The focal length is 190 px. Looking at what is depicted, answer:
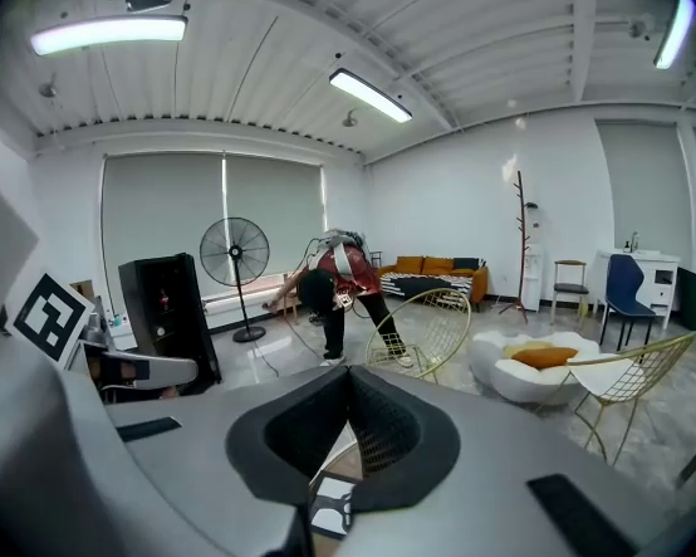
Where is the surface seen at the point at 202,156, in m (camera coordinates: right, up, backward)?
(-2.091, 1.730, -2.048)

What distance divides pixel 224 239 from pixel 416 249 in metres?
3.006

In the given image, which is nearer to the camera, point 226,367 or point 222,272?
point 226,367

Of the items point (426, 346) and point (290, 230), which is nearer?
point (426, 346)

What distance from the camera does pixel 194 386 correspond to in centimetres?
112.1

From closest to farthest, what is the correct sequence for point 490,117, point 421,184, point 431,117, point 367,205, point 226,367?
point 226,367
point 490,117
point 431,117
point 421,184
point 367,205

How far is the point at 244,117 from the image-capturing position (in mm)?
1930

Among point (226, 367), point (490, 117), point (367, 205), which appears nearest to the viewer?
point (226, 367)

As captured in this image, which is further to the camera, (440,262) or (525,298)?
(440,262)

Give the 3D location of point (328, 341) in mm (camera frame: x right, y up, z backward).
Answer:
(-159, -514, -1515)

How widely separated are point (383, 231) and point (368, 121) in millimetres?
2050

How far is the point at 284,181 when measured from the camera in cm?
292.1

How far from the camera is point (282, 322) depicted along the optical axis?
2592 mm

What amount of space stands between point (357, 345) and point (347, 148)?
3520 mm

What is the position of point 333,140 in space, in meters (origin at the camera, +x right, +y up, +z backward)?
(-0.264, 2.465, -2.939)

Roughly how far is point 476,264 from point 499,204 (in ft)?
3.068

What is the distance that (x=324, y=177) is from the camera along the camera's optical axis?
327.0 centimetres

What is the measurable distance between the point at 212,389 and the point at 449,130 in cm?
418.2

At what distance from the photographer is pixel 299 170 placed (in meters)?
3.062

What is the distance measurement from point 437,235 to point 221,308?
3.462 meters

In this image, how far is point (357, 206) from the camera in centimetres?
377.4

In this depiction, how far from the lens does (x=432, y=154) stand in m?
2.685

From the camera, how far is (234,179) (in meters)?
2.413
